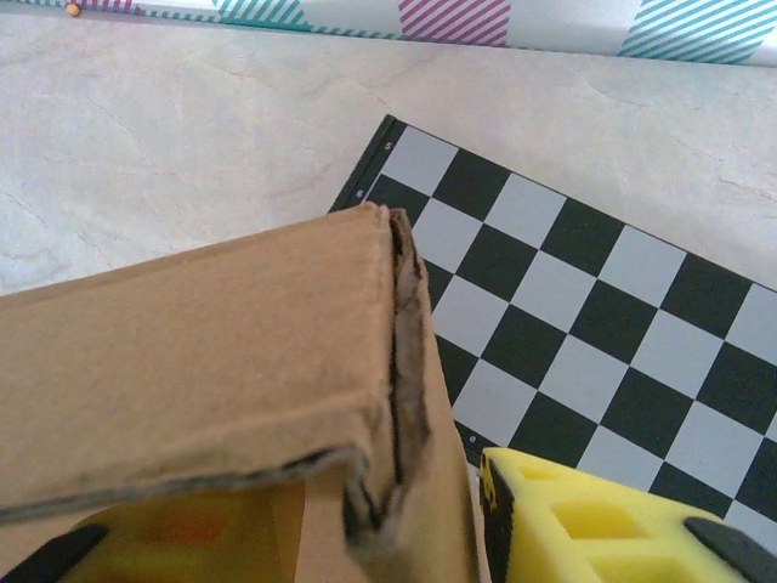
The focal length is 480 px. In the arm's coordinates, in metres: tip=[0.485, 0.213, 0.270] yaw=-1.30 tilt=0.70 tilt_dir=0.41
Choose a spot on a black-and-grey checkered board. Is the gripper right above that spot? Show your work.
Black-and-grey checkered board: at (583, 316)
Where the gripper would land: (432, 425)
Error right in the picture ≈ 0.097 m
Error up in the picture ≈ 0.065 m
Picture right, in the arm's axes = (cos(yaw), sin(yaw)) = (cos(-1.30), sin(-1.30)) = (0.267, -0.964)
Picture up, in the arm's axes = (-sin(yaw), cos(yaw)) = (0.964, 0.267)
Move = error right × picture right + error up × picture up = 0.097 × (0.267, -0.964) + 0.065 × (0.964, 0.267) = (0.089, -0.076) m
Goal = tip + move = (0.485, 0.213) + (0.089, -0.076) = (0.574, 0.137) m
Distance to move = √(0.089² + (-0.076)²) = 0.117 m
Lined up (within 0.02 m)? 0.117 ≥ 0.02, so no
